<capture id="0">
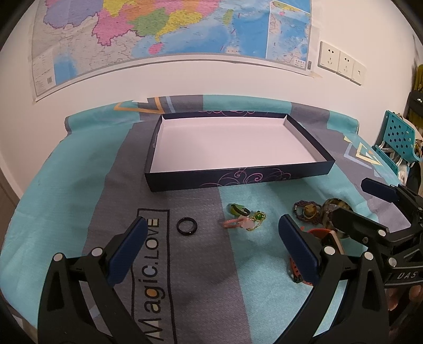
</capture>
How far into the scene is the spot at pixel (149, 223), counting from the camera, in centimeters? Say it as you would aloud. seventeen centimetres
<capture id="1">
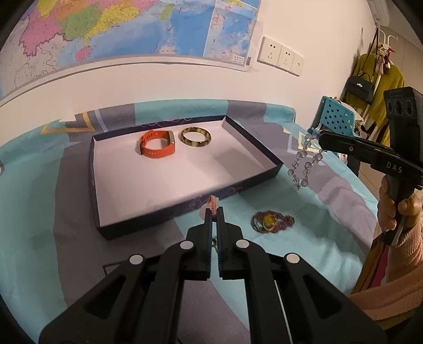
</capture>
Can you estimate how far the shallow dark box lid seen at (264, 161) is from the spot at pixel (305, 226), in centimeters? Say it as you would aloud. fifteen centimetres
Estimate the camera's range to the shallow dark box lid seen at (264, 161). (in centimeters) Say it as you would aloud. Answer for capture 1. thirty-one centimetres
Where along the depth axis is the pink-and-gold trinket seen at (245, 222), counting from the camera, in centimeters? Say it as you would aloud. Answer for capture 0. seventeen centimetres
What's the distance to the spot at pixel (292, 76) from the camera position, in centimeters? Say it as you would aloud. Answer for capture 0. thirty-six centimetres
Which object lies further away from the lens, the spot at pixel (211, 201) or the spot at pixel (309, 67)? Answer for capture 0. the spot at pixel (309, 67)
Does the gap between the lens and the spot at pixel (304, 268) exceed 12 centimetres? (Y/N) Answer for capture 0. N
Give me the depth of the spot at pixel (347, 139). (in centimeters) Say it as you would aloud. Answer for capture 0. thirty-six centimetres
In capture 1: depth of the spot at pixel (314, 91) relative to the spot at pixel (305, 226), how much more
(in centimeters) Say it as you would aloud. forty-one centimetres
